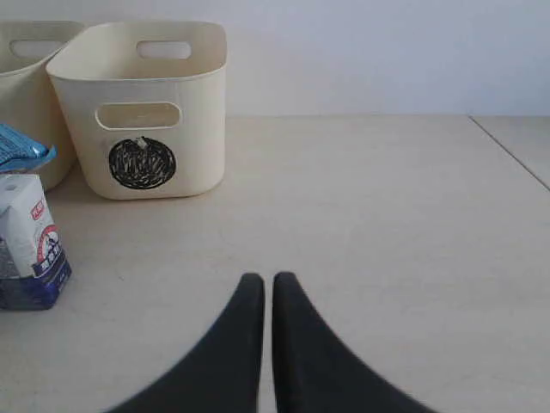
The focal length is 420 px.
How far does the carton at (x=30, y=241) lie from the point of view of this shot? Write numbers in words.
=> three hundred seventeen millimetres
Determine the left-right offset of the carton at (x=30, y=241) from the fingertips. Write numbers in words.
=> one hundred seventy-eight millimetres left
